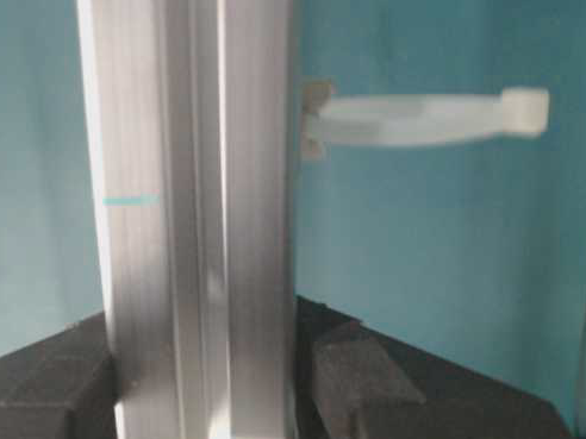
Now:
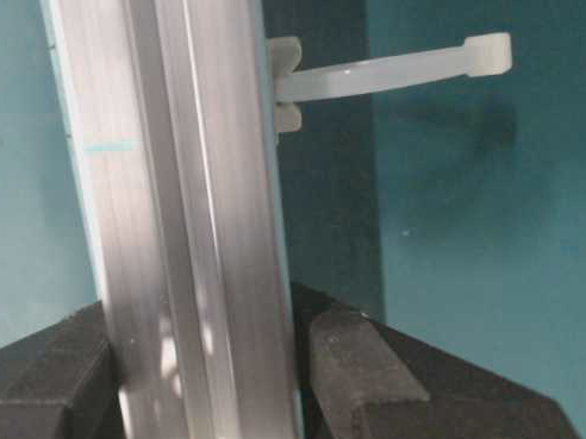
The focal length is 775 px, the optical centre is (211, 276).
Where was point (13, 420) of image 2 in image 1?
on the gripper
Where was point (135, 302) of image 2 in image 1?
moved
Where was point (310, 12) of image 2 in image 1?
out of view
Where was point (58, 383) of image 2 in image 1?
on the gripper
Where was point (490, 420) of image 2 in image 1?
on the gripper
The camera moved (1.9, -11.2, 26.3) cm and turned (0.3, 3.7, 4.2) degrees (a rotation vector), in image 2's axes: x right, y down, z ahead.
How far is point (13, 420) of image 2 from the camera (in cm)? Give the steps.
Same point in image 1: it moves with the camera, so can't triangulate
Depth ≈ 8.7 cm
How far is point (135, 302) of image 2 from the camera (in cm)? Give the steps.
Same point in image 1: it moved, so can't triangulate
Depth ≈ 12.5 cm
